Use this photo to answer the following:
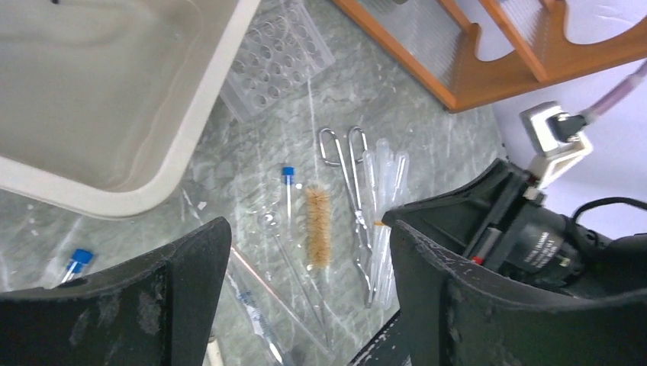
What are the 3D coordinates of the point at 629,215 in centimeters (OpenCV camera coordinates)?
(58.6, 5.8, 62.3)

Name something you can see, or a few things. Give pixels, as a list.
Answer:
- clear tube rack (278,65)

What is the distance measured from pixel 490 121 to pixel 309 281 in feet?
1.65

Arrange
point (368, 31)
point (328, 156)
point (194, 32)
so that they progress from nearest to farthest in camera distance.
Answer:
1. point (194, 32)
2. point (328, 156)
3. point (368, 31)

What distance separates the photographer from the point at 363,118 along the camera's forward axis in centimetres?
45.1

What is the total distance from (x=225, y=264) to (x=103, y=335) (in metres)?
0.08

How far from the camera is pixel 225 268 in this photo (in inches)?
5.60

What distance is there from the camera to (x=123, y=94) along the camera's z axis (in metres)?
0.29

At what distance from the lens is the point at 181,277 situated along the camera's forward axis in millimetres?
98

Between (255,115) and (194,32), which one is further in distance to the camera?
(255,115)

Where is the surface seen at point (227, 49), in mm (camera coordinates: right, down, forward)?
(-56, -80, 193)

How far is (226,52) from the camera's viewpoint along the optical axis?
19.3cm

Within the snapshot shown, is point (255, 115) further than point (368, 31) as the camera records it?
No

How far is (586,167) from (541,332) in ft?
2.50

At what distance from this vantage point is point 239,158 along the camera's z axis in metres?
0.34

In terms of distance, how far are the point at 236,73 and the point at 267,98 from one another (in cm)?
4.0

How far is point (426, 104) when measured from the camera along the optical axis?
0.54 meters

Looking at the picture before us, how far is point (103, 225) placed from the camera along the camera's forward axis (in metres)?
0.27
